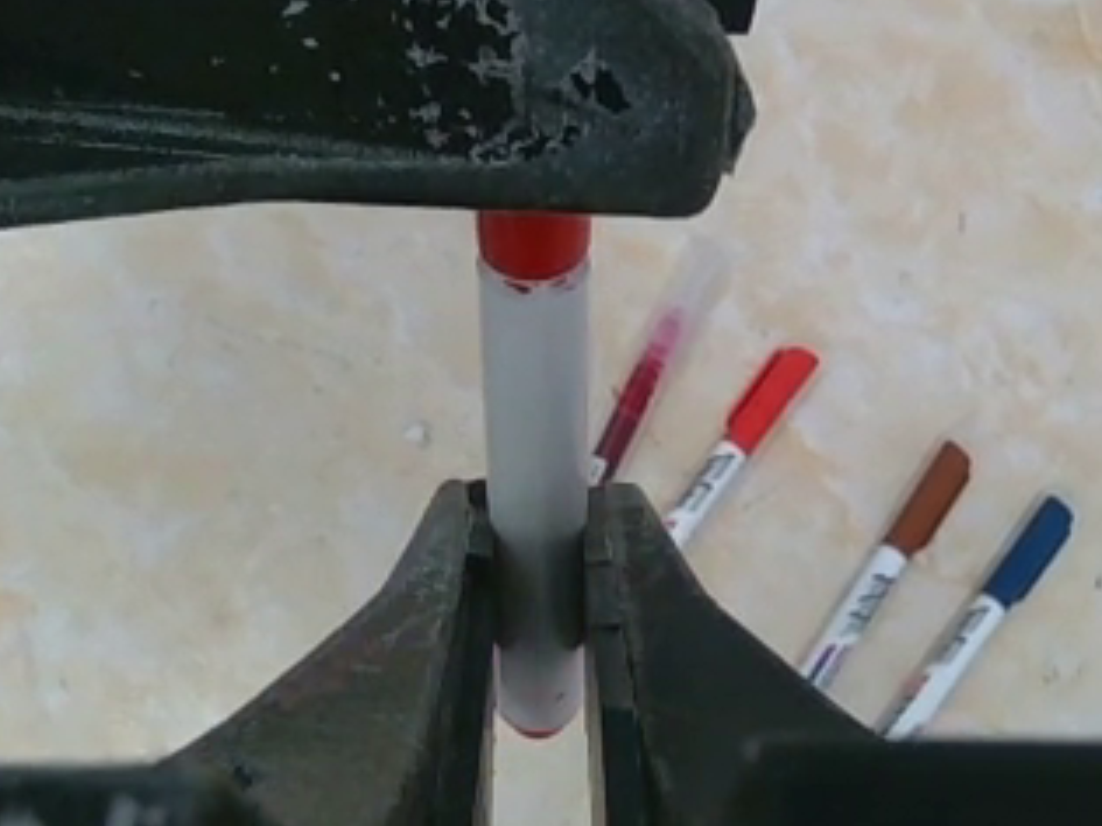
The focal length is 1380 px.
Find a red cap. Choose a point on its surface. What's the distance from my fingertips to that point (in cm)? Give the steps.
Where the fingertips would meet: pixel (556, 484), depth ~ 14.9 cm
Red cap: pixel (774, 390), depth ~ 45.6 cm
Forward = object depth - fingertip depth = 45.6 - 14.9 = 30.7 cm
Right of the fingertips ~ 6.5 cm
Down from the fingertips ~ 1.0 cm
Total distance = sqrt(forward**2 + right**2 + down**2) = sqrt(30.7**2 + 6.5**2 + 1.0**2) = 31.4 cm
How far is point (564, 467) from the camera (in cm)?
12.3
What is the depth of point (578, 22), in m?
0.09
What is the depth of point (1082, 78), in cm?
51.1
